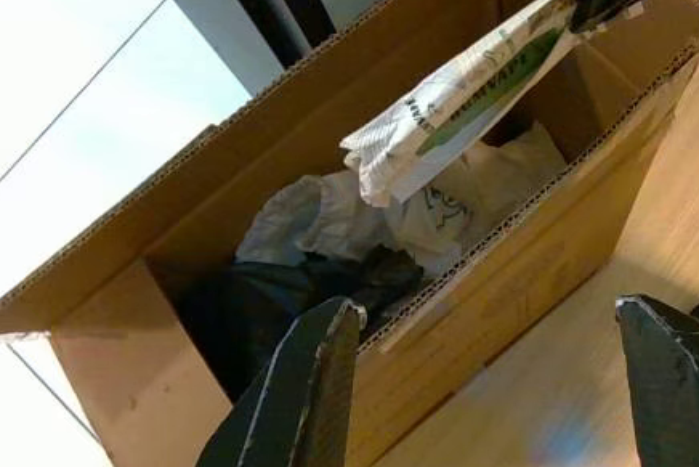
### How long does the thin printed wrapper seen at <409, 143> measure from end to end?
104 millimeters

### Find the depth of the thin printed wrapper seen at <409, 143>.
261 millimeters

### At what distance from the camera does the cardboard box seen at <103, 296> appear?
436 millimeters

